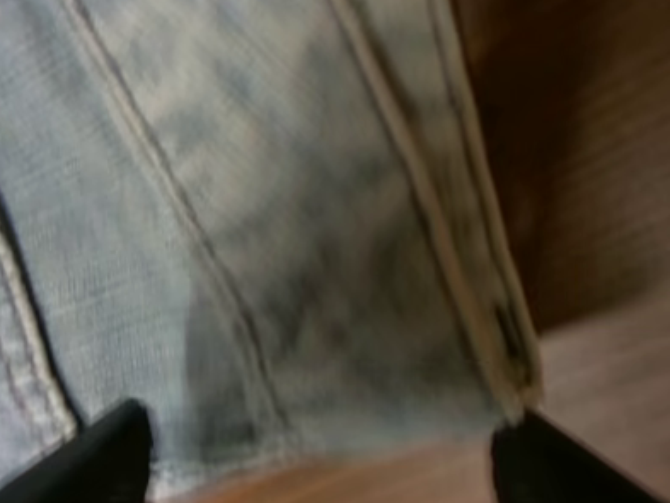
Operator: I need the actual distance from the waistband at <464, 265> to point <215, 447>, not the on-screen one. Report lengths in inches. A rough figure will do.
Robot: 3 in.
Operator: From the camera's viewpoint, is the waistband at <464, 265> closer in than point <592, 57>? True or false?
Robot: False.
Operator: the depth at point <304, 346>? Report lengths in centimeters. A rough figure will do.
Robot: 11 cm.
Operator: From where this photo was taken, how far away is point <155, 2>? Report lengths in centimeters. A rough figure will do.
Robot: 9 cm.
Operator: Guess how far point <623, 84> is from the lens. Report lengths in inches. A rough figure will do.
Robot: 3 in.
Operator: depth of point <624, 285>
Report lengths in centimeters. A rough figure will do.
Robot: 10 cm.
